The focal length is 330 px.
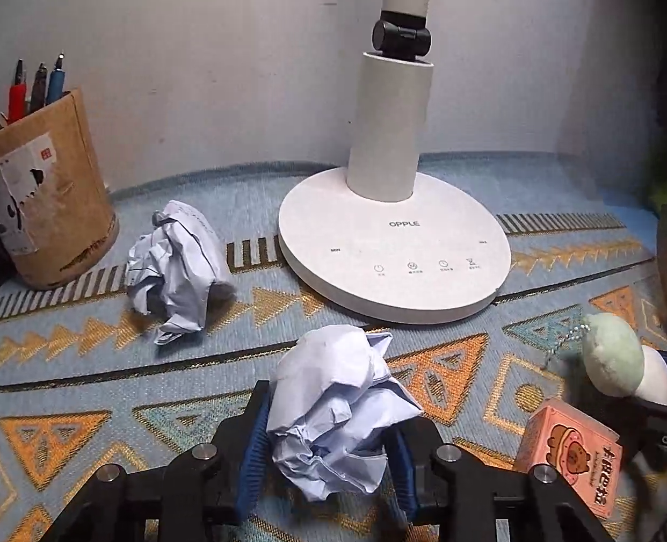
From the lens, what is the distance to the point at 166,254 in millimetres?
140

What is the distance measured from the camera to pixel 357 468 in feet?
0.289

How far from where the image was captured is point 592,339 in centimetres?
13.0

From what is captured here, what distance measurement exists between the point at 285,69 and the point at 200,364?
21.6 centimetres

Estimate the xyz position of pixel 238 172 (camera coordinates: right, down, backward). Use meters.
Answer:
(-0.080, -0.085, -0.265)

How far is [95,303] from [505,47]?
1.318 ft

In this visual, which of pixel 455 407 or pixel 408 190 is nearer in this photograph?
pixel 455 407

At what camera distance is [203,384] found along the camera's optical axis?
13.8cm

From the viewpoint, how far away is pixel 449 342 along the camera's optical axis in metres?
0.165

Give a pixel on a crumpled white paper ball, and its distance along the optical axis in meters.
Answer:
[333,407], 0.086 meters

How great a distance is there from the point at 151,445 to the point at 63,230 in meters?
0.149

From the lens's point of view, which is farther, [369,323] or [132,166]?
[132,166]

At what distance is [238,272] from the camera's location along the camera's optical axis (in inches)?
7.60

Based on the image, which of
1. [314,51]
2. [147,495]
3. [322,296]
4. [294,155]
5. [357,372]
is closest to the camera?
[147,495]

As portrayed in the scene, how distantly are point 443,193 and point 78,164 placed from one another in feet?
0.862

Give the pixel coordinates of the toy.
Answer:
(618, 354)

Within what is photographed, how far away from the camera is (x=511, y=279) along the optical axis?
8.13 inches

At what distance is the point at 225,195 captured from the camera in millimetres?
254

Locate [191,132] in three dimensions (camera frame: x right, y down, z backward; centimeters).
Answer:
(-11.1, -11.3, -23.2)

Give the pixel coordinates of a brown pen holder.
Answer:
(43, 198)
